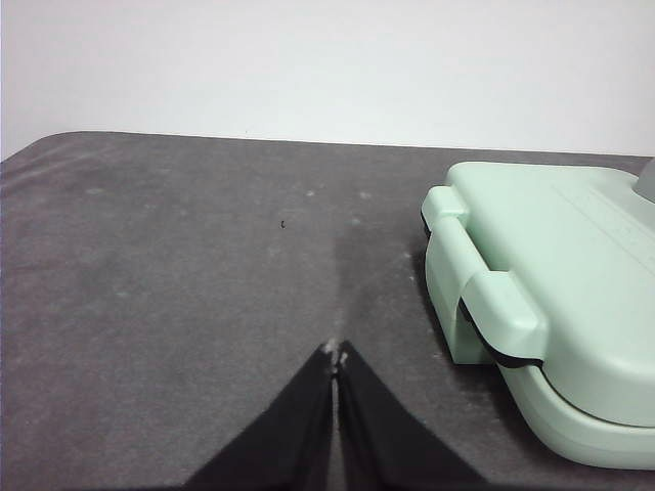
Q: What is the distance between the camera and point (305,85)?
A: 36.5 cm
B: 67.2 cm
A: B
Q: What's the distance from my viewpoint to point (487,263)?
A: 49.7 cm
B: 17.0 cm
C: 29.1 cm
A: C
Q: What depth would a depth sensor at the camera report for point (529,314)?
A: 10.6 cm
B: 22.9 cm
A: B
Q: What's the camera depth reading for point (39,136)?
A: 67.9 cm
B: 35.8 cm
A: A
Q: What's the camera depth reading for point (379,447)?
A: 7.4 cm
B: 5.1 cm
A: A
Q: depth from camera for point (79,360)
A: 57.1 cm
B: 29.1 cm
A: B
